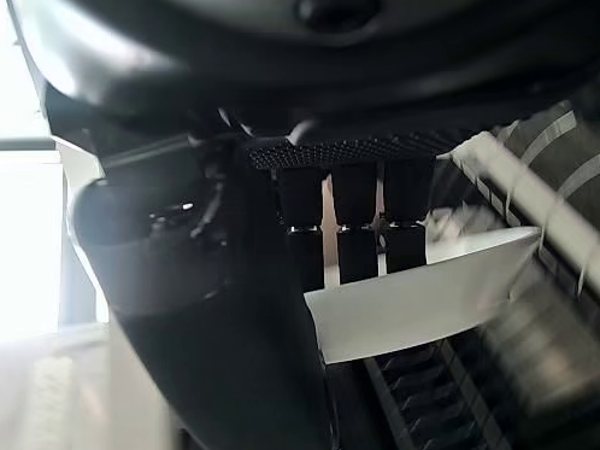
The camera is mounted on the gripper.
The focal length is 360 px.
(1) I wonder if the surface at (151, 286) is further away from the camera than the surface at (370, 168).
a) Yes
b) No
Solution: b) No
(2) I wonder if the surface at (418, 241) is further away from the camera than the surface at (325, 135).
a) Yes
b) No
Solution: a) Yes
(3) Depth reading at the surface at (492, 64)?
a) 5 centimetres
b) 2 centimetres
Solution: a) 5 centimetres
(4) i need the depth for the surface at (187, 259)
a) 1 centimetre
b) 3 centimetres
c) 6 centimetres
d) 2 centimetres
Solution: c) 6 centimetres
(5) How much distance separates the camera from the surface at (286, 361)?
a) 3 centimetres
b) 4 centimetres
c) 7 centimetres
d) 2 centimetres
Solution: c) 7 centimetres
